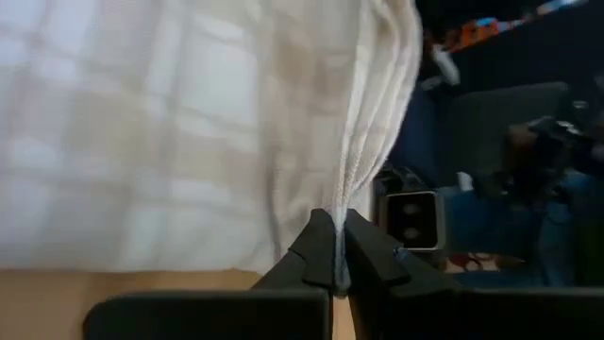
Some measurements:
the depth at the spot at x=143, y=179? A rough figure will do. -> 0.11 m
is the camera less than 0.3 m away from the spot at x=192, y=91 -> yes
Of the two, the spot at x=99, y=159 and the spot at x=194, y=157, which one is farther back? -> the spot at x=194, y=157
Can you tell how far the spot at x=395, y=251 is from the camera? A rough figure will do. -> 0.07 m
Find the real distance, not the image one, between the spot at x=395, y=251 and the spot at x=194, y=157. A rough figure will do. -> 0.09 m
